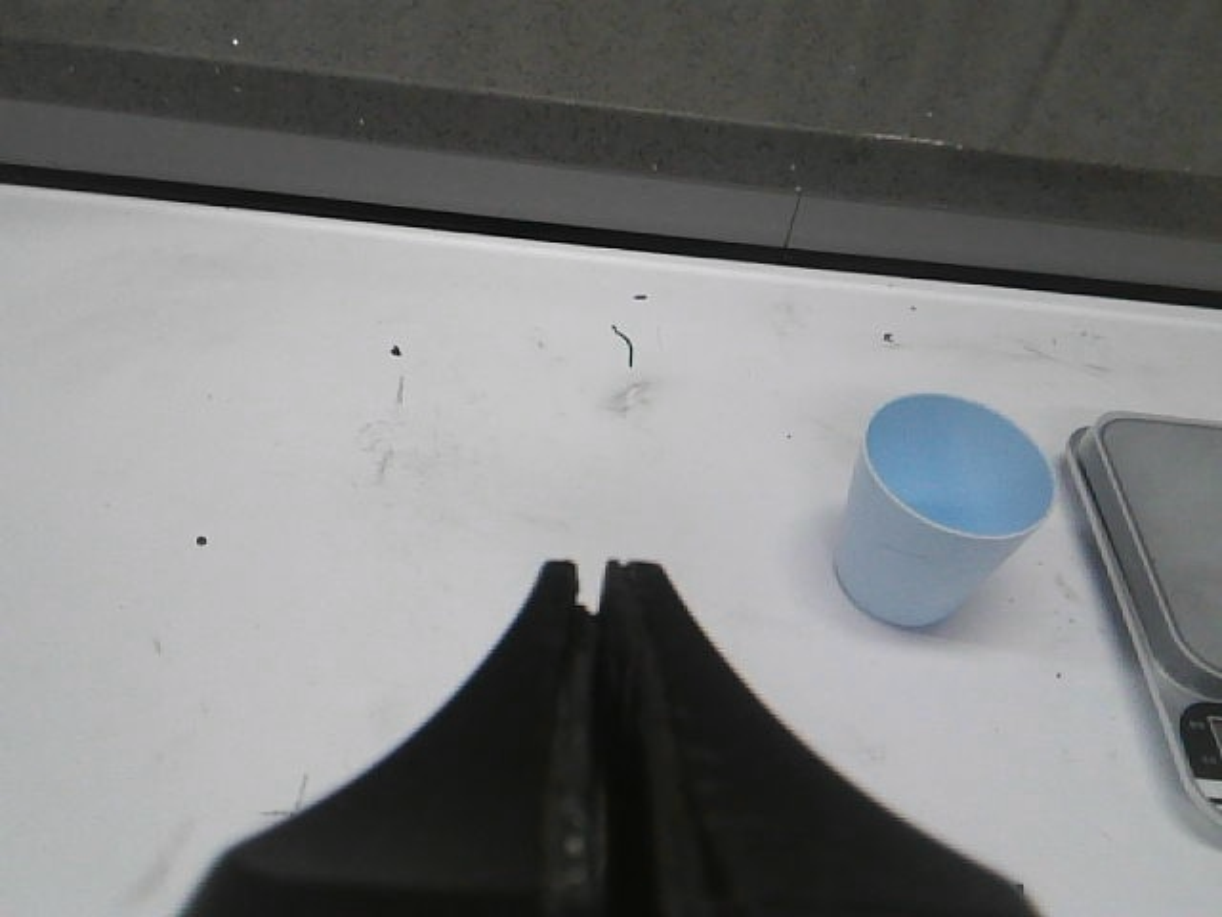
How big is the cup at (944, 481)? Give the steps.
Real size ≈ 10.0 cm
Edges: (843, 583), (1007, 418)
Size in pixels = √((1007 − 843)² + (583 − 418)²) = 233 px
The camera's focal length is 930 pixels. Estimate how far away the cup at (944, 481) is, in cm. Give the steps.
Distance from the camera = focal length × real size / size in pixels = 930 × 10.0 / 233 = 39.9 cm
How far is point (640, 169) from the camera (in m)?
0.546
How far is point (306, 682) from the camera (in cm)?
37.2
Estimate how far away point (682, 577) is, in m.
0.424
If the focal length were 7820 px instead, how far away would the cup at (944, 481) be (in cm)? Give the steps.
Distance from the camera = focal length × real size / size in pixels = 7820 × 10.0 / 233 = 335.6 cm
